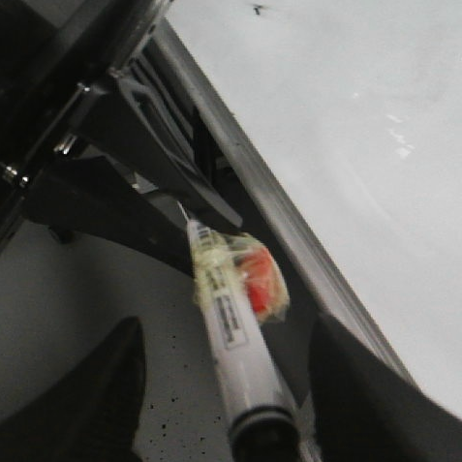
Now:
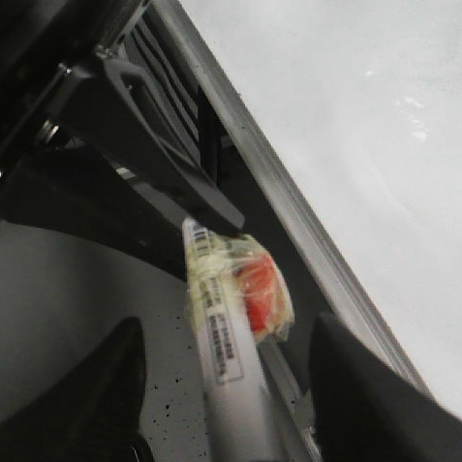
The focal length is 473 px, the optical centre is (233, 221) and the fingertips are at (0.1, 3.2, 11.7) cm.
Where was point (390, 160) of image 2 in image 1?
[374, 171]
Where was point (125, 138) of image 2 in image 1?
[137, 148]
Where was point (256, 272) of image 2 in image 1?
[255, 262]
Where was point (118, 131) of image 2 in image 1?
[131, 142]
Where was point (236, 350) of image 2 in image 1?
[241, 323]
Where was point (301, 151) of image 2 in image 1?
[292, 165]
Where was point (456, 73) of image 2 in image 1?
[428, 91]
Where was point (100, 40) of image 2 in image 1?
[112, 62]
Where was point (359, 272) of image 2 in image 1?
[348, 276]
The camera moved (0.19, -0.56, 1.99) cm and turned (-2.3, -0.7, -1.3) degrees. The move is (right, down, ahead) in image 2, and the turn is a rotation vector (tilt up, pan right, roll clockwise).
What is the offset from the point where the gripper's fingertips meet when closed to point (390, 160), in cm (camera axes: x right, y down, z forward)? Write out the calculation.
Match in image 1: (374, 171)
Lens distortion: small
Without the rotation = (374, 171) rotated by (2.3, 0.7, 1.3) degrees = (382, 155)
Shift in x = 382 - 390 = -8 px, too small to triangulate
Depth: about 24.1 cm
Right of the camera = (x - centre x) * depth / focal length = (390 - 233) * 24.1 / 473 = 8.0 cm
Down from the camera = (y - centre y) * depth / focal length = (160 - 221) * 24.1 / 473 = -3.1 cm
Offset = (right, down, depth) - fingertips = (8.0, -3.1, 24.1) - (0.1, 3.2, 11.7) = (7.9, -6.3, 12.4) cm
If I closed now, would that point be between the fingertips? no
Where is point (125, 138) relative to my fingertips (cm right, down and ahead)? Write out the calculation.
Match in image 1: (137, 148)
Lens distortion: small
Without the rotation = (137, 148) rotated by (2.3, 0.7, 1.3) degrees = (144, 127)
Shift in x = 144 - 125 = 19 px
Pixels from centre = 144 - 233 = -89 px
Depth = (focal length * move right - pixels from centre * move ahead) / shift = (473 * 0.19 - (-89) * 1.99) / 19 = (89.87 - (-177.11)) / 19 = 266.98 / 19 = 14.1 cm
Right of the camera = (x - centre x) * depth / focal length = (125 - 233) * 14.1 / 473 = -3.2 cm
Down from the camera = (y - centre y) * depth / focal length = (138 - 221) * 14.1 / 473 = -2.5 cm
Offset = (right, down, depth) - fingertips = (-3.2, -2.5, 14.1) - (0.1, 3.2, 11.7) = (-3.3, -5.7, 2.4) cm
If I closed now, would that point be between the fingertips? no
